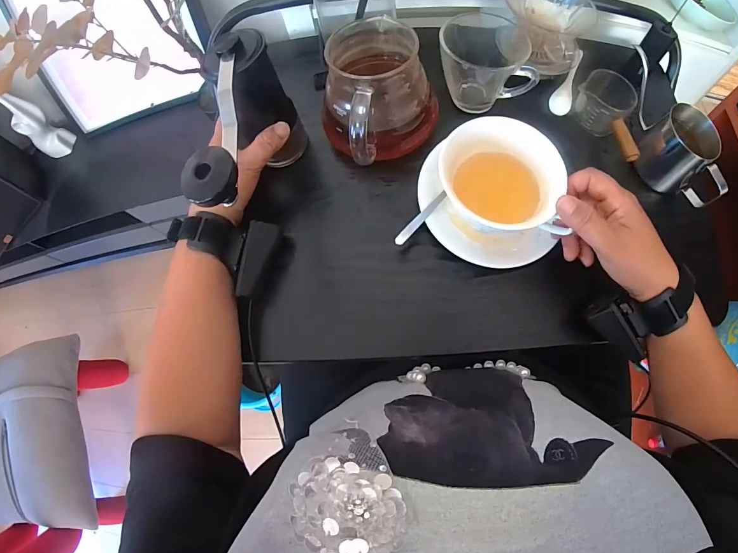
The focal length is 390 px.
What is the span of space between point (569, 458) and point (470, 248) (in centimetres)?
20.5

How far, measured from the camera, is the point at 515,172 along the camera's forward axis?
285 millimetres

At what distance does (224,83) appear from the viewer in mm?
241

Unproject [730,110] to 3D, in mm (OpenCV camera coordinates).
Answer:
(629, -318, 427)

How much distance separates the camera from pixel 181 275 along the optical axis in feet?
0.961

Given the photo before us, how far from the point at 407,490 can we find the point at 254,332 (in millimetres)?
219

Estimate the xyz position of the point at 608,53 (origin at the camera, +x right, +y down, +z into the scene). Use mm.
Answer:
(308, -312, 394)

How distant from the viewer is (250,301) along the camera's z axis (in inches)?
13.69

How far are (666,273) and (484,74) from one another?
23.6cm

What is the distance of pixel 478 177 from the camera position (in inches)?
11.57

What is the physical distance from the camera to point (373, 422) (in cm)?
24.9

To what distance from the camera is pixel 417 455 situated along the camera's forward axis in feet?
0.697

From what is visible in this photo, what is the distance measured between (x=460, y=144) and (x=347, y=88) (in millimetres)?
106

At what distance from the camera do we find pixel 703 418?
215 millimetres

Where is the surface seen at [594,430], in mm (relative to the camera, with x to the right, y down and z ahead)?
(134, 95, 196)

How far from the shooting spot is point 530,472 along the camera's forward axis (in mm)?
185
